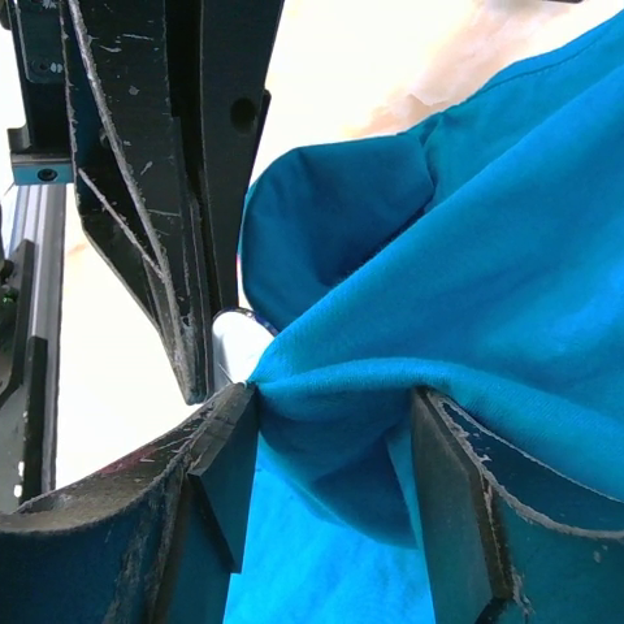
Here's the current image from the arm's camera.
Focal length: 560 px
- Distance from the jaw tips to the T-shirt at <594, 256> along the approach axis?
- 3.2 cm
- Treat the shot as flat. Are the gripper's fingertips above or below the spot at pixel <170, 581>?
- Above
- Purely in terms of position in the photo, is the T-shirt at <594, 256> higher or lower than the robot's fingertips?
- Higher
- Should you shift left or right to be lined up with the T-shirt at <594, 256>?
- Right
